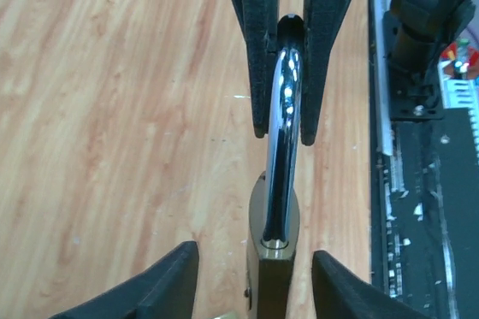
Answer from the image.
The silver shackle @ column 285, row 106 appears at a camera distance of 92 mm.
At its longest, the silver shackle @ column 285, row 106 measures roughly 53 mm.
